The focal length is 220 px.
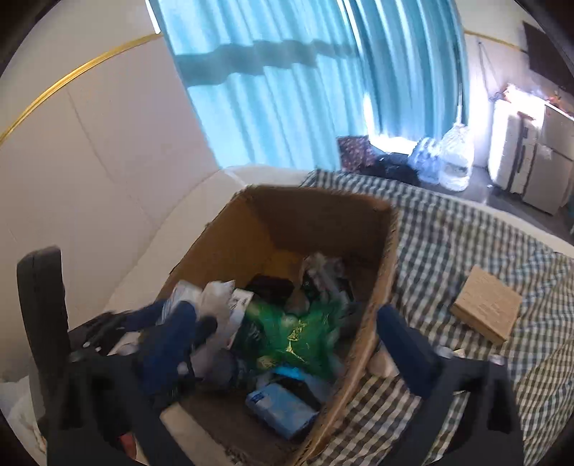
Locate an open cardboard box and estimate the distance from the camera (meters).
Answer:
[305,215], 0.300 meters

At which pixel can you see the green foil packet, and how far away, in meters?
(294, 333), 0.225 meters

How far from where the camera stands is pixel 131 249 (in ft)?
1.78

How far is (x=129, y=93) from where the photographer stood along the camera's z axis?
1.264 ft

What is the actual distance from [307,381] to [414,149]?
5.280ft

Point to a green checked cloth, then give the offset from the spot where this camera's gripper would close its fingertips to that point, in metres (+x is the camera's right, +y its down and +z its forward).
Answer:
(466, 244), offset (0.292, -0.031, 0.145)

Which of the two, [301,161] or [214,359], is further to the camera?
[301,161]

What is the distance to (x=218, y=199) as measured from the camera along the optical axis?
586 mm

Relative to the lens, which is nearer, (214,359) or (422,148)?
(214,359)

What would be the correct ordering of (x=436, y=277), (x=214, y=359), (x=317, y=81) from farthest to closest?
1. (x=317, y=81)
2. (x=436, y=277)
3. (x=214, y=359)

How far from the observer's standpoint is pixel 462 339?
0.675 feet

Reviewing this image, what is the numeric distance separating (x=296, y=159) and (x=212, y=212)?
0.74 meters

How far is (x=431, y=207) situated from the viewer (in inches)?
12.51

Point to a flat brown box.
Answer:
(488, 308)

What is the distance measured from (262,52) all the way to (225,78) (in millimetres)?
246

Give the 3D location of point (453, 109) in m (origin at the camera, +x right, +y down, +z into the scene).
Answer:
(1.360, -1.074, 1.172)

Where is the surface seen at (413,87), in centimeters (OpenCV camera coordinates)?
(104.8, -127.4, 128.9)

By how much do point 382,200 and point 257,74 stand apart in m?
0.92

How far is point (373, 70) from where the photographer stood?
1.36m

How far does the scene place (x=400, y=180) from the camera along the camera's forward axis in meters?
1.31

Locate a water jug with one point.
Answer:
(456, 158)

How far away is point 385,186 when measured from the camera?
40.2cm
